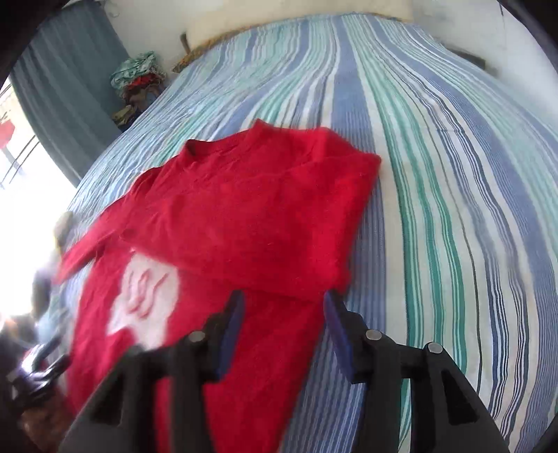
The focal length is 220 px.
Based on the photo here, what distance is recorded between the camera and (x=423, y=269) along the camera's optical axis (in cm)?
12.6

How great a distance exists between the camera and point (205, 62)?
37.68 inches

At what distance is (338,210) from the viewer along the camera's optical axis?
0.504 ft

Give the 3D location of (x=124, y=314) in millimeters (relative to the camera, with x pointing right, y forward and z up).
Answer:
(-157, 164, -77)

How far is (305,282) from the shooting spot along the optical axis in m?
0.135

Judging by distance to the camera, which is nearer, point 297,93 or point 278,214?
point 278,214

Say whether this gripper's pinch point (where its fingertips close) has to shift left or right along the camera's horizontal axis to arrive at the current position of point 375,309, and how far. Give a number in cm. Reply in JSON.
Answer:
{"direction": "right", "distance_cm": 6.0}

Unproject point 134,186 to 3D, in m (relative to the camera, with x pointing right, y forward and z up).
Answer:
(-0.251, 0.300, 0.089)

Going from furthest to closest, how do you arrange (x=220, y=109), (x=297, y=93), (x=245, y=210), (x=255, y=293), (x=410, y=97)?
(x=220, y=109) > (x=297, y=93) > (x=410, y=97) > (x=245, y=210) > (x=255, y=293)

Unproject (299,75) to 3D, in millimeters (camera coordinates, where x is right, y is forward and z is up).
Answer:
(46, 421, 403)

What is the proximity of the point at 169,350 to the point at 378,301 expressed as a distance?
12.2cm

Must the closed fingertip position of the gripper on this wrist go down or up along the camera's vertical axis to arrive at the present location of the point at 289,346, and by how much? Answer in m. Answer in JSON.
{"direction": "down", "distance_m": 0.027}

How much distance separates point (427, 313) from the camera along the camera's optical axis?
110 mm

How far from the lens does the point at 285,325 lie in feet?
0.406

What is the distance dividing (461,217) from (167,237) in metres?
0.276

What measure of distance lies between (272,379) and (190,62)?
178.7 cm

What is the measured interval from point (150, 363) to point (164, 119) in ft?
2.613

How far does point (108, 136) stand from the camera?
121.0 centimetres

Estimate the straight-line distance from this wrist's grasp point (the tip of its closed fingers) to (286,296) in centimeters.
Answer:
0.6

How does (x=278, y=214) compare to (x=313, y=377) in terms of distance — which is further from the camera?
(x=278, y=214)

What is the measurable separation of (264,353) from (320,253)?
7.4 centimetres

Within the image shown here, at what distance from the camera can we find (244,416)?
0.094 m

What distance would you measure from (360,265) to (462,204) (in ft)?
0.379

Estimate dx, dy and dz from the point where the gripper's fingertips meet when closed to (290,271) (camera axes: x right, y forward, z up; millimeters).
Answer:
(5, 13, 14)

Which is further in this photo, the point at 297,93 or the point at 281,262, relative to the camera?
the point at 297,93

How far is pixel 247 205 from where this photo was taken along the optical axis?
18.3cm

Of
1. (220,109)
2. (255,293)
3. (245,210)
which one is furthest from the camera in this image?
(220,109)
